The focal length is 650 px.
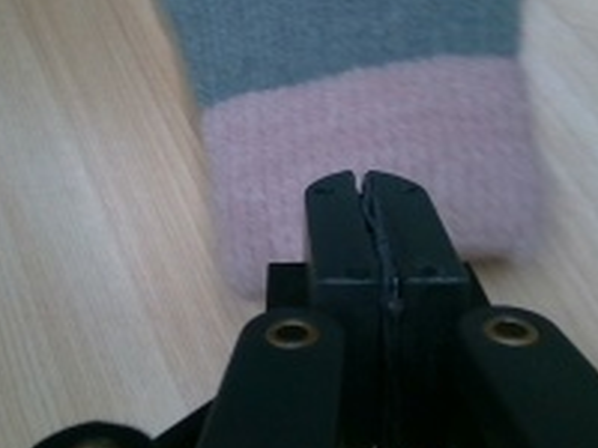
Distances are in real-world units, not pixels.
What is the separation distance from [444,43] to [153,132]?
0.276ft

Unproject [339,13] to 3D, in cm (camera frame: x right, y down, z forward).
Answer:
(1.1, -5.8, 17.4)

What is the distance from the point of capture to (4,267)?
18.3 centimetres

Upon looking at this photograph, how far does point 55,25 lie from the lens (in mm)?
198

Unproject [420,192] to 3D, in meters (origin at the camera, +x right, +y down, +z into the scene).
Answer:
(0.018, -0.005, 0.096)

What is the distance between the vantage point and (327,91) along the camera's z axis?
166mm

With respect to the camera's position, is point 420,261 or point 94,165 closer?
point 420,261

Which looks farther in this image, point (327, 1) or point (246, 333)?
point (327, 1)

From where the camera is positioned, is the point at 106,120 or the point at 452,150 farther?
the point at 106,120

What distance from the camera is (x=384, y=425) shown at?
8.0cm

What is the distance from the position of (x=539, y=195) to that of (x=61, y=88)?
0.14 metres

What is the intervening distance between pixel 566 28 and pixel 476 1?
0.03 meters

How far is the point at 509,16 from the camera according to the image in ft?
0.55

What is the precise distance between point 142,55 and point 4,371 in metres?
0.10

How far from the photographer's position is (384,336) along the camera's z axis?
0.08 m

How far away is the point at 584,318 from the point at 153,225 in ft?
0.37

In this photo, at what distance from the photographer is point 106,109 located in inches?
7.43

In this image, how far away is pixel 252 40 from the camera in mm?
178

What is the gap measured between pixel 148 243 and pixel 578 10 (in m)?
0.13

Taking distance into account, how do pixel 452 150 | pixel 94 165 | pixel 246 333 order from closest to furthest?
1. pixel 246 333
2. pixel 452 150
3. pixel 94 165

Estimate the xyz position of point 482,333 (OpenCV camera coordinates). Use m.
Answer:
(0.019, 0.011, 0.069)

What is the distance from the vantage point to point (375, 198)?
0.10 m

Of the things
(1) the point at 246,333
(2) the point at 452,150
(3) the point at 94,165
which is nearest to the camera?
(1) the point at 246,333
